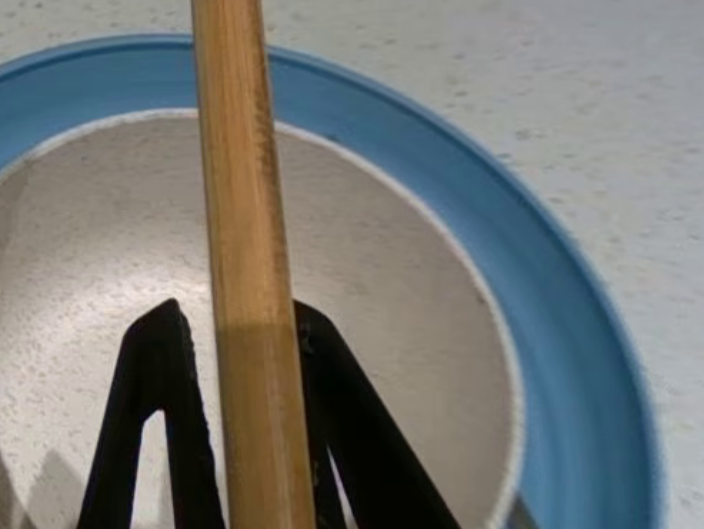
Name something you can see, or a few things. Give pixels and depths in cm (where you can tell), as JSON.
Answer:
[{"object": "chopstick", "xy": [249, 275]}, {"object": "bowl", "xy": [116, 260], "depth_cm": 21.5}]

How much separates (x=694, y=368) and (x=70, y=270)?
181 mm

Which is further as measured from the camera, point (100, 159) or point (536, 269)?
point (536, 269)

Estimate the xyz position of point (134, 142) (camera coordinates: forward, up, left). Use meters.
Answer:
(0.191, 0.025, 0.046)

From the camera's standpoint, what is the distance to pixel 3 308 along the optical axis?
19.8 centimetres

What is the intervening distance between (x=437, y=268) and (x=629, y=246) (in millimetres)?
114

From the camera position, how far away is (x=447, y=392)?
0.203 meters

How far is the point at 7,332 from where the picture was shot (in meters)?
0.201

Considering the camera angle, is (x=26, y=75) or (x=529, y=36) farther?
(x=529, y=36)

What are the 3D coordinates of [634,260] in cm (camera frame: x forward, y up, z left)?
(30.2, 0.0, -8.3)

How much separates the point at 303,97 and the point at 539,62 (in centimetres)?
10.7

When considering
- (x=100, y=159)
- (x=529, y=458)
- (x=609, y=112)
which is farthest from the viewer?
(x=609, y=112)

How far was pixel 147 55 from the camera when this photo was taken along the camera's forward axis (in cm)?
24.4

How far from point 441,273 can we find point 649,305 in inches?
4.24

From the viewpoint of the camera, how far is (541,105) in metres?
0.329

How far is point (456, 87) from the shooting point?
0.321m

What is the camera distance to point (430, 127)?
27.1 cm

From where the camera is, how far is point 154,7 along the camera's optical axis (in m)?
0.297
